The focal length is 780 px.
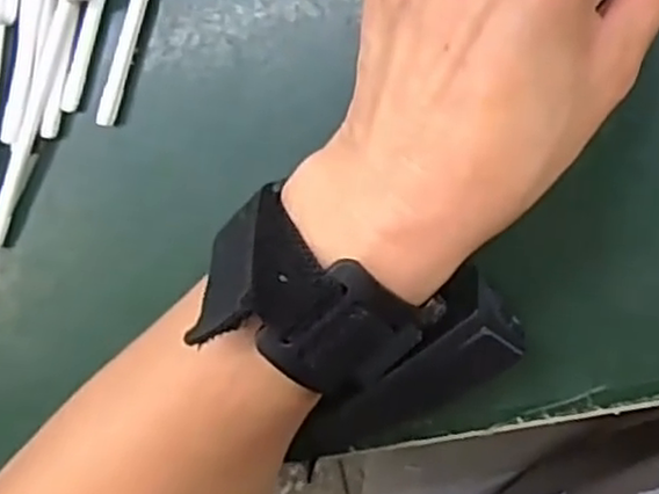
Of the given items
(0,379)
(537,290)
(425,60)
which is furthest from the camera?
(0,379)

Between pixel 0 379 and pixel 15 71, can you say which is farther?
pixel 0 379

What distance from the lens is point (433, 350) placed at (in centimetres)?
24.5

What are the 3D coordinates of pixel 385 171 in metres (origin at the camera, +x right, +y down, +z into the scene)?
(0.015, -0.020, 0.209)

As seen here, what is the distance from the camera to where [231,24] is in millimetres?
291

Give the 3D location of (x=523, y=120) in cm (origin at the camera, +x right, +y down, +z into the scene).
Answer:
(5.0, -3.2, 19.3)

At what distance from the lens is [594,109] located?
0.678 ft

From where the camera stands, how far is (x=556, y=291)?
0.871 feet

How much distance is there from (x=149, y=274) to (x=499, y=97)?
0.172 metres

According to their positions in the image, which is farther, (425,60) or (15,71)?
(15,71)

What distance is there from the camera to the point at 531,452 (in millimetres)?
422

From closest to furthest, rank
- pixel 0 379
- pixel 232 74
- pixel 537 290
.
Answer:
pixel 537 290, pixel 232 74, pixel 0 379

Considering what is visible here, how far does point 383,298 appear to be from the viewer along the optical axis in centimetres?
21.5

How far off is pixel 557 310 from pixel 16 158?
0.210 meters

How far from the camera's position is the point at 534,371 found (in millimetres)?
270

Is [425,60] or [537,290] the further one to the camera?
[537,290]

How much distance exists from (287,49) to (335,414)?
129mm

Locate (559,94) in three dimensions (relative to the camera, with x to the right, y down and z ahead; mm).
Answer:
(60, -40, 194)

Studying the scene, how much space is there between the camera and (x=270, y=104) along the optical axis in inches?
11.43

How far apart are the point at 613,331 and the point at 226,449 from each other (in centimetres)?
12.9

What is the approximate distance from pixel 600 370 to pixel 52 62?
0.755 feet

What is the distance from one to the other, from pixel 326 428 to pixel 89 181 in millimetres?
133

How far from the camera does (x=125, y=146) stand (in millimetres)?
313
